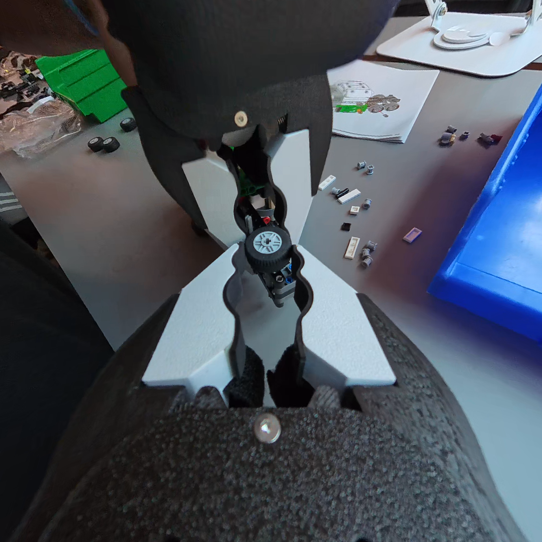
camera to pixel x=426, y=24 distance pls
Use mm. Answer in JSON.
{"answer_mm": 413}
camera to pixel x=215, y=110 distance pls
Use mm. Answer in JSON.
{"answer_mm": 101}
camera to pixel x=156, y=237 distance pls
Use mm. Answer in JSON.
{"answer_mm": 291}
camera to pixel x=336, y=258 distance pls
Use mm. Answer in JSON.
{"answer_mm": 221}
